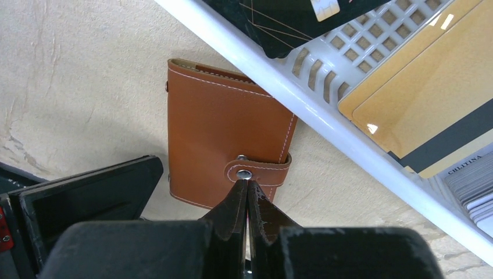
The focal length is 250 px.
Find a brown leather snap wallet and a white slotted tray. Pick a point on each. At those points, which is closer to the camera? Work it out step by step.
Brown leather snap wallet: at (230, 122), depth ≈ 14.5 cm
White slotted tray: at (307, 79), depth ≈ 11.8 cm
Compare the depths: 11.8 < 14.5
Answer: white slotted tray
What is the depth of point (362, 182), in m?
0.173
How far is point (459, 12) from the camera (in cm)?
8.7
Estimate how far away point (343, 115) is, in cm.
11.6
